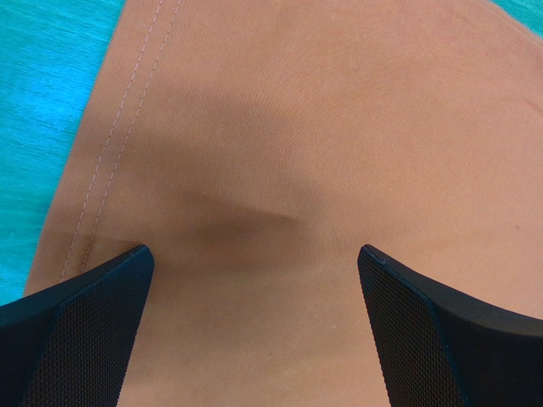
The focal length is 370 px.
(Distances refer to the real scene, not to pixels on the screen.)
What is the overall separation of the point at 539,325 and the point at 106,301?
0.107 metres

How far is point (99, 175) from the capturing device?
0.144 m

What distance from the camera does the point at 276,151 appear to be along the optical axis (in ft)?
0.537

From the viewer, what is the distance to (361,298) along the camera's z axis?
0.190 meters

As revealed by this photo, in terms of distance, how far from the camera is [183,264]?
15.9 centimetres

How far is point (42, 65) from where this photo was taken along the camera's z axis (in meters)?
0.133

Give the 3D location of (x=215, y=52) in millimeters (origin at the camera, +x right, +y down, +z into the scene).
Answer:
(-23, -61, 150)

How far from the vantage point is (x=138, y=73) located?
5.62 inches

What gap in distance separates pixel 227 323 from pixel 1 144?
11.6 centimetres

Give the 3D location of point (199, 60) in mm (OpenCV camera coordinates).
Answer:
(-29, -58, 149)

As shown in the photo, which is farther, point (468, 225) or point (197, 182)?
point (468, 225)

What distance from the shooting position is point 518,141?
0.206 metres

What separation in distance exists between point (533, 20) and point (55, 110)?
236 mm

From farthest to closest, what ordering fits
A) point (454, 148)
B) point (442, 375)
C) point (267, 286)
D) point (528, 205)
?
point (528, 205)
point (454, 148)
point (267, 286)
point (442, 375)

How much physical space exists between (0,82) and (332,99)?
0.130 meters

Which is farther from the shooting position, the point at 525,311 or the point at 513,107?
the point at 525,311

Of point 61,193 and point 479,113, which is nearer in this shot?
point 61,193

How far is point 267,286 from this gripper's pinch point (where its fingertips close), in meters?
0.031

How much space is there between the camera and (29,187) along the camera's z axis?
0.137 m

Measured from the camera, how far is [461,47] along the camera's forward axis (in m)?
0.185

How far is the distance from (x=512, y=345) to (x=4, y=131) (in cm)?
16.2

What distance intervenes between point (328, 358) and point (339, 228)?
0.069m

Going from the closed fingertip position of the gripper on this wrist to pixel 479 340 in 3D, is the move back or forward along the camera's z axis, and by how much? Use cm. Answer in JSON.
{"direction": "back", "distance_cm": 8.4}

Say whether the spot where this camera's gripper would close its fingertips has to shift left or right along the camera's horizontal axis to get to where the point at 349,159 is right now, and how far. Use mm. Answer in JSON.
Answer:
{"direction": "right", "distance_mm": 44}

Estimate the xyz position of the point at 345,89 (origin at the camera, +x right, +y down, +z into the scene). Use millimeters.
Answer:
(34, -53, 170)

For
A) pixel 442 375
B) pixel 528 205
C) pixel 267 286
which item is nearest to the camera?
pixel 442 375

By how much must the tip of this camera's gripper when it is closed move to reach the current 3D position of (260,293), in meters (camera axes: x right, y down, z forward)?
(0.002, 0.021, 0.024)
